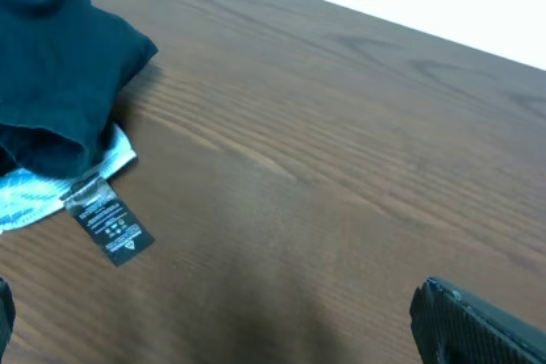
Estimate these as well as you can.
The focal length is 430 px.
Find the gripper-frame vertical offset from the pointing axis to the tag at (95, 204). Down 8.1 centimeters
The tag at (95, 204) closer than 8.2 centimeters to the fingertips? No
